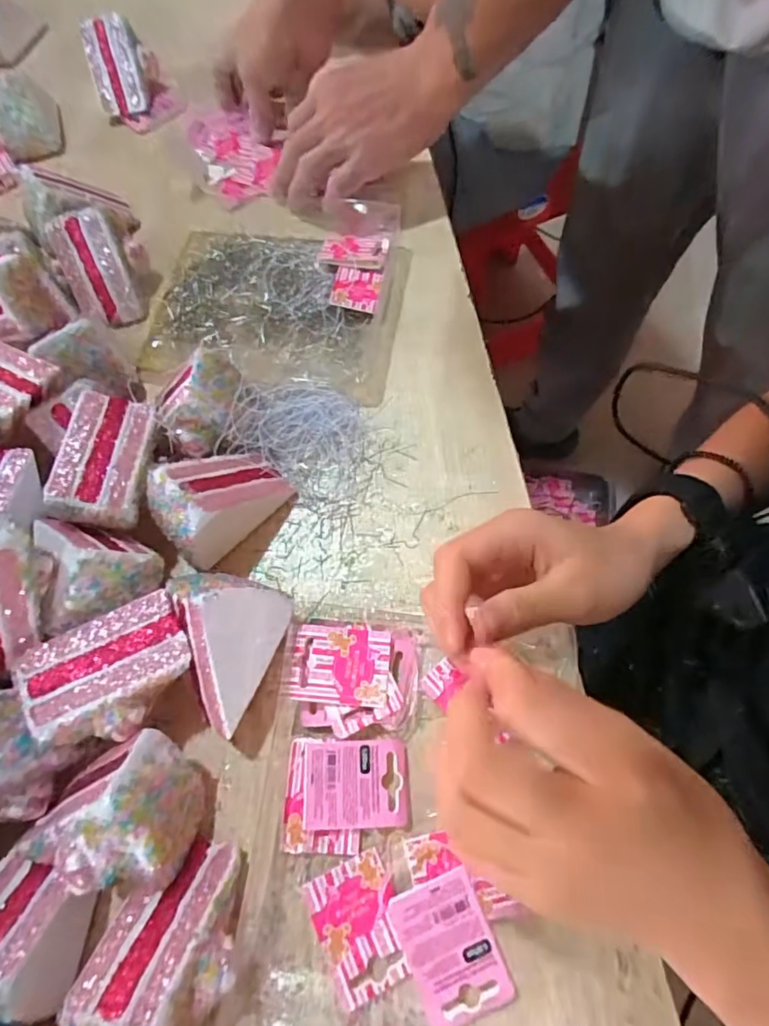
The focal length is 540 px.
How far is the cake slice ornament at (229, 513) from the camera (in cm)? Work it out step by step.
Edge pixels: (165, 538), (257, 457)
Physical span ≈ 8.2 cm
Span in the image = √((257 − 165)² + (538 − 457)²) = 123 px
Depth = focal length × physical span / span in the image = 540 × 8.2 / 123 = 36.0 cm
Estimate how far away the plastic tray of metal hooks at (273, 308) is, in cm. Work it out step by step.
Edge pixels: (157, 301), (396, 327)
Physical span ≈ 20.2 cm
Span in the image = √((396 − 157)² + (327 − 301)²) = 240 px
Depth = focal length × physical span / span in the image = 540 × 20.2 / 240 = 45.5 cm
